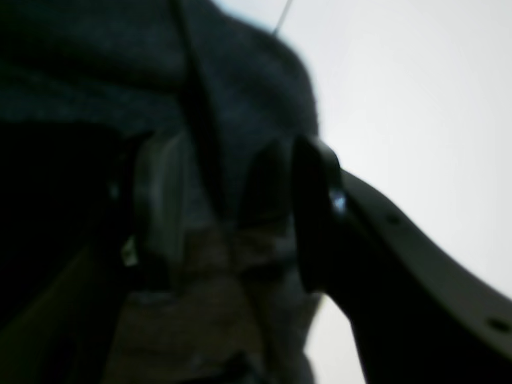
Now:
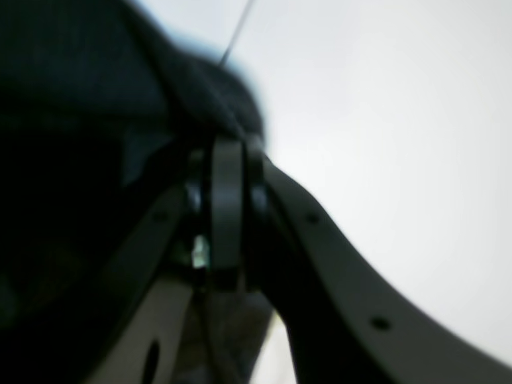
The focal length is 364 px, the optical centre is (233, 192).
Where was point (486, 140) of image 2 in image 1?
out of view
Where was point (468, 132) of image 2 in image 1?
[508, 113]
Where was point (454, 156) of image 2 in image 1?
[494, 137]
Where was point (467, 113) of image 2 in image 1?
[508, 94]
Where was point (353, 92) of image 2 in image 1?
[401, 70]
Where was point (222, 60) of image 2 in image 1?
[279, 33]
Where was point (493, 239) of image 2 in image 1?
out of view
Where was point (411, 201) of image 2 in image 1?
[451, 181]
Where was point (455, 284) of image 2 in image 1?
[488, 265]
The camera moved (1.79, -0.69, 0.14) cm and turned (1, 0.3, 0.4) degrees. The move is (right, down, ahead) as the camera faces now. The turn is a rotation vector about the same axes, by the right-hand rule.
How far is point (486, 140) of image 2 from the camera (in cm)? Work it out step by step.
Match in image 1: out of view, so can't triangulate
Depth by eye ≈ 17.5 cm
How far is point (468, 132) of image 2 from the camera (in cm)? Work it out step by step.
Match in image 1: (508, 113)
Lens distortion: small
Without the rotation = (508, 113) rotated by (-1, -0.3, -0.4) degrees = (503, 118)
Shift in x = 503 - 468 = 35 px
Pixels from centre = 503 - 233 = 270 px
Depth = (focal length * move right - pixels from centre * move ahead) / shift = (364 * 1.79 - 270 * 0.14) / 35 = (651.56 - 37.8) / 35 = 613.76 / 35 = 17.5 cm
